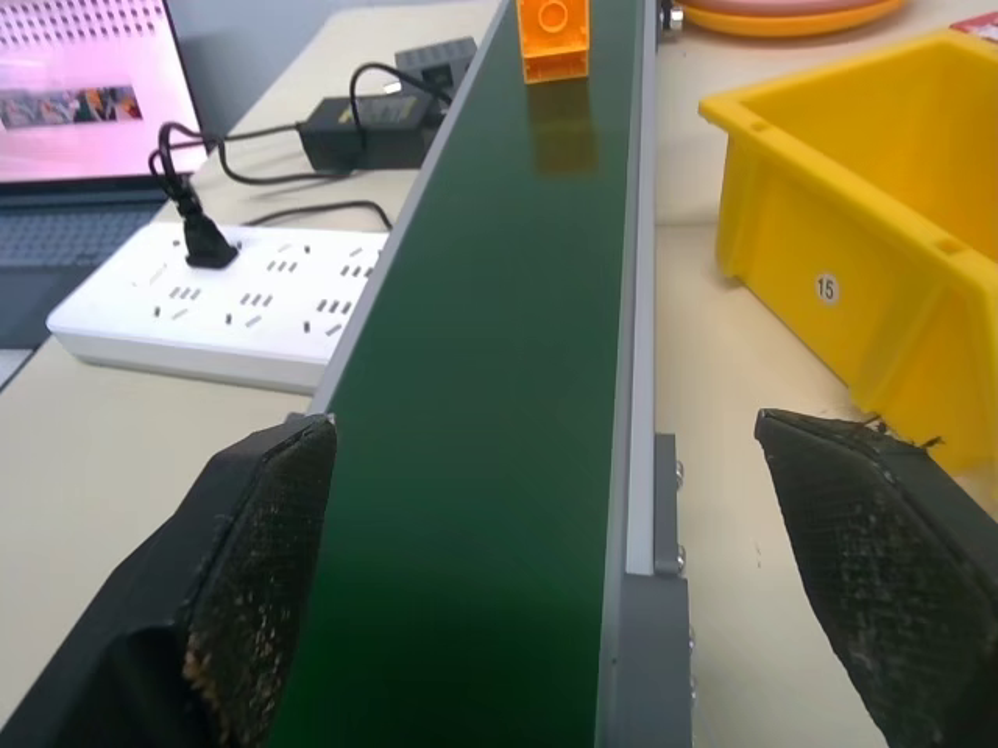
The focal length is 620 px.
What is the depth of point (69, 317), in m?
0.30
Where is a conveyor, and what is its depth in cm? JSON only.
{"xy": [484, 405], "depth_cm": 16.5}
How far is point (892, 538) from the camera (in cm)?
6.8
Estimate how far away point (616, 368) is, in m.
0.17
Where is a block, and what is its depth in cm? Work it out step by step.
Pixel: (555, 30)
Edges: (521, 42), (588, 42)
Size in the image = 588 − 521 = 67 px
Actual size ≈ 3.1 cm
Distance from the camera = focal length × actual size / size in the image = 620 × 3.1 / 67 = 28.7 cm
